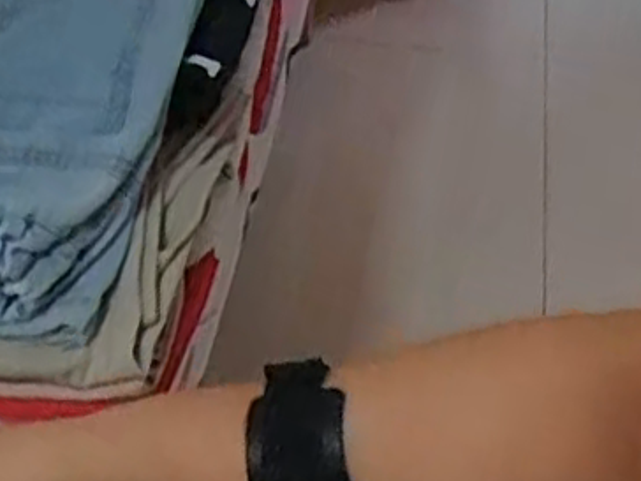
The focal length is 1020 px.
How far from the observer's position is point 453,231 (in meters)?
1.49

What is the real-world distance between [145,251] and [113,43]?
0.381 ft

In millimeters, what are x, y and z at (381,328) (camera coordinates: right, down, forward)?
(96, 138, 1597)

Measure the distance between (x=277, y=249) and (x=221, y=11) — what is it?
3.186ft

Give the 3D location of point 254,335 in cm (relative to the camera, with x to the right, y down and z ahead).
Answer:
(-10.3, 14.9, 161.7)

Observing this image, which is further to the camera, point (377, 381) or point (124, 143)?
point (124, 143)

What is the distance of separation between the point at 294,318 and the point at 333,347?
0.259ft

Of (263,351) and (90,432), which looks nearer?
(90,432)

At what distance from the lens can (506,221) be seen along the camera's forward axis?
1.45 meters

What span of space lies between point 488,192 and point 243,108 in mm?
851

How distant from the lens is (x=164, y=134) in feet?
1.78

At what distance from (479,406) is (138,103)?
0.879 feet

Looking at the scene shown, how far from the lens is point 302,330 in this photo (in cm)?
161.8

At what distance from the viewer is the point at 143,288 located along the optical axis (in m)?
0.51

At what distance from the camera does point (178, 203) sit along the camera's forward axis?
0.55 metres

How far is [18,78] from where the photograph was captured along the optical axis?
0.55 m

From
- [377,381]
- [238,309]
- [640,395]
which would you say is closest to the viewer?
[640,395]

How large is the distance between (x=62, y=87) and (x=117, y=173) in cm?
6.7

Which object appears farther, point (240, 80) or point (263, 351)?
point (263, 351)

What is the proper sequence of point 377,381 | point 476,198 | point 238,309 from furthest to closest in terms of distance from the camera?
1. point 238,309
2. point 476,198
3. point 377,381

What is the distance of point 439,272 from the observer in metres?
1.54

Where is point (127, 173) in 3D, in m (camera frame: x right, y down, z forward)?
(-0.096, -0.033, 0.513)

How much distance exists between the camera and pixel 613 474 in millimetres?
328
